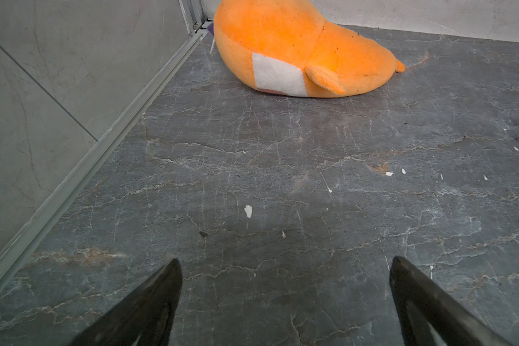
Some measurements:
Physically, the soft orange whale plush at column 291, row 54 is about 16.3 cm in length.
